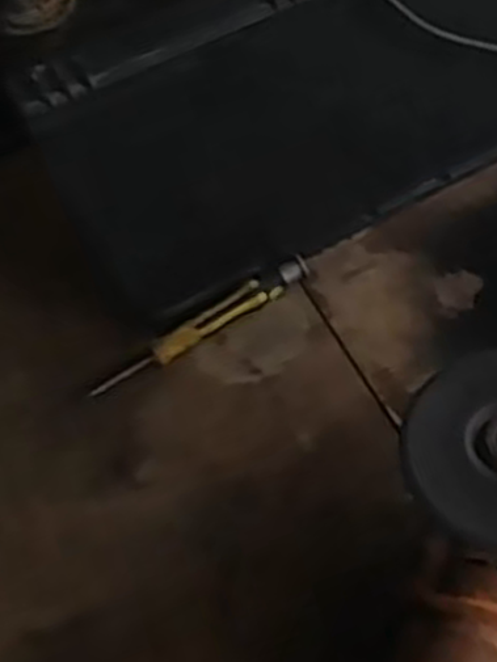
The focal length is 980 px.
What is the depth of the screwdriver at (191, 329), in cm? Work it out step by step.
Opposite edges: (90, 397), (304, 264)
Physical span across the view ≈ 14.1 cm
Span in the image = √((304 − 90)² + (397 − 264)²) = 252 px
Depth = focal length × physical span / span in the image = 980 × 14.1 / 252 = 54.8 cm
